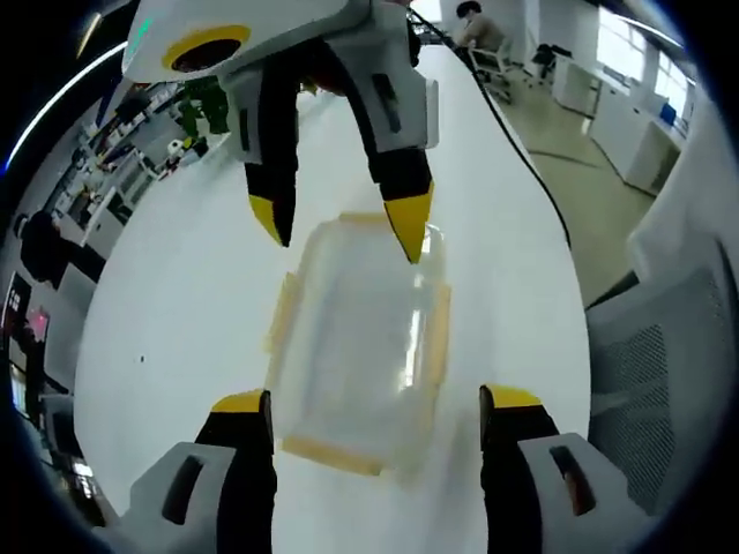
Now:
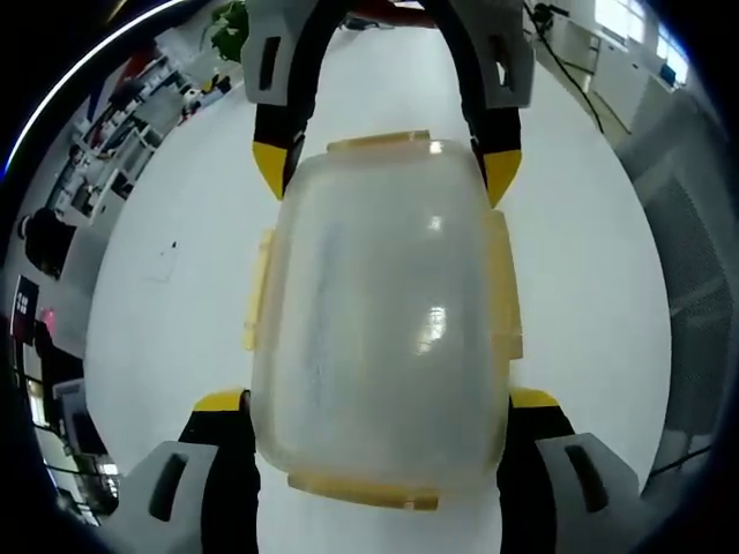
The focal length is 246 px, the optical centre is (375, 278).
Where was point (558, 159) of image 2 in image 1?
[486, 364]
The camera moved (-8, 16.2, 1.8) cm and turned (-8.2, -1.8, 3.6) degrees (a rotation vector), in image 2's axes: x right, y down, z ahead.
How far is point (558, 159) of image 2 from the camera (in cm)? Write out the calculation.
In image 1: (486, 364)
Lens distortion: too large to triangulate
Depth: about 17.6 cm
